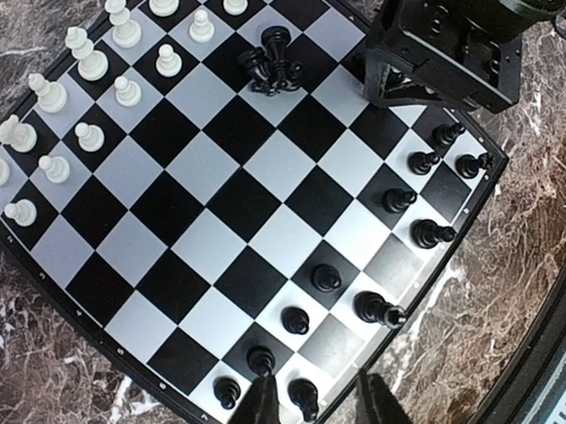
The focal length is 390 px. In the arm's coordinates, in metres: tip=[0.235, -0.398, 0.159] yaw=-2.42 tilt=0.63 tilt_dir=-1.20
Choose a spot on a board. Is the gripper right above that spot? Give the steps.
Board: pixel (183, 232)
Where the gripper would land: (261, 317)
Error right in the image ≈ -0.044 m
Error up in the image ≈ 0.050 m
Image right, in the arm's axes = (cos(yaw), sin(yaw)) = (cos(-2.42), sin(-2.42)) = (-0.751, -0.661)
Image up, in the arm's axes = (-sin(yaw), cos(yaw)) = (0.661, -0.751)
Move = error right × image right + error up × image up = -0.044 × (-0.751, -0.661) + 0.050 × (0.661, -0.751) = (0.066, -0.008) m
Target = tip + move = (0.235, -0.398) + (0.066, -0.008) = (0.301, -0.406) m
Distance to move = √(0.066² + (-0.008)²) = 0.066 m
Lined up (within 0.02 m)? 0.066 ≥ 0.02, so no
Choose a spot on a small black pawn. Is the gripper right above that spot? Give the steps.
Small black pawn: pixel (427, 232)
Where the gripper would land: (261, 317)
Error right in the image ≈ 0.101 m
Error up in the image ≈ 0.048 m
Image right, in the arm's axes = (cos(yaw), sin(yaw)) = (cos(-2.42), sin(-2.42)) = (-0.751, -0.661)
Image up, in the arm's axes = (-sin(yaw), cos(yaw)) = (0.661, -0.751)
Move = error right × image right + error up × image up = 0.101 × (-0.751, -0.661) + 0.048 × (0.661, -0.751) = (-0.044, -0.103) m
Target = tip + move = (0.235, -0.398) + (-0.044, -0.103) = (0.191, -0.501) m
Distance to move = √((-0.044)² + (-0.103)²) = 0.112 m
Lined up (within 0.02 m)? 0.112 ≥ 0.02, so no
